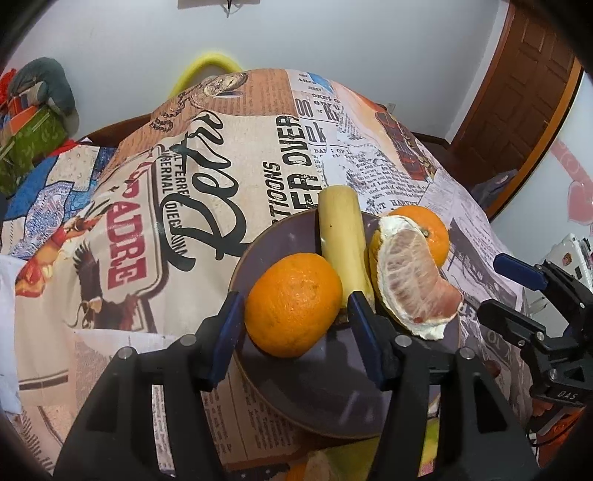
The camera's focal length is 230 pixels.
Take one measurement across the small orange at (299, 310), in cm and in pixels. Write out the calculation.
Actual size ≈ 4.3 cm
Opposite edges: (263, 274), (323, 334)
Apparent size = √((323 − 263)² + (334 − 274)²) = 85 px
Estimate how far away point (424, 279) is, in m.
0.143
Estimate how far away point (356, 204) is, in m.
0.181
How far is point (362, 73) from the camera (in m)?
1.154
